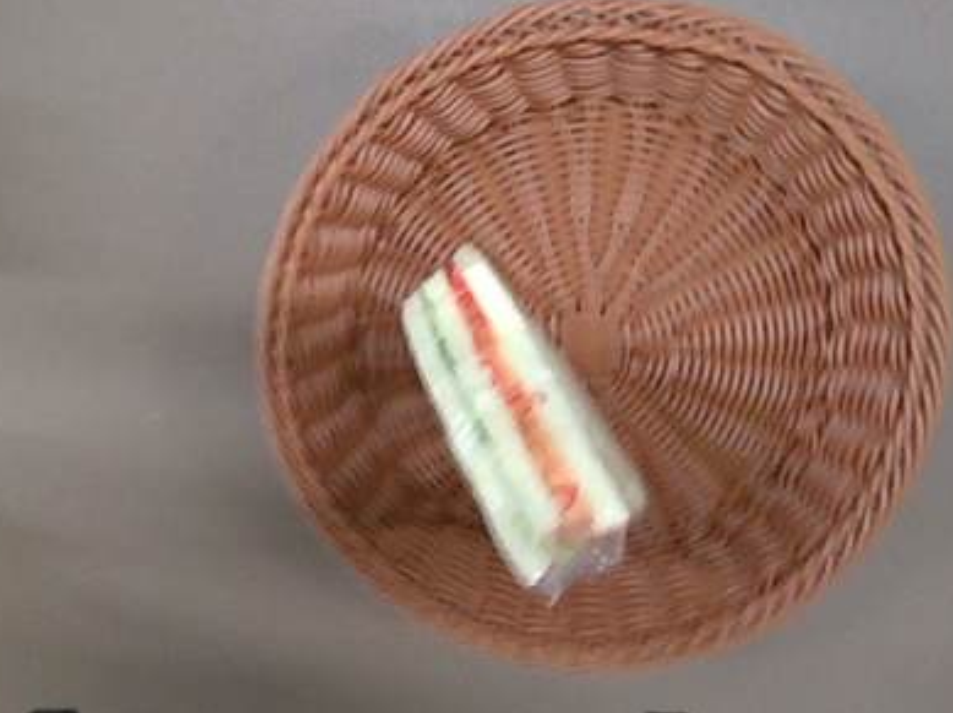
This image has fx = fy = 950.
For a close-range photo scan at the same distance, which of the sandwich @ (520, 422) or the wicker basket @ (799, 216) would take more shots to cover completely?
the wicker basket
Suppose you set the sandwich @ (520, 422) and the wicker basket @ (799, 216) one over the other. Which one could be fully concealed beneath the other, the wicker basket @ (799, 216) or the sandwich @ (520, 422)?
the sandwich
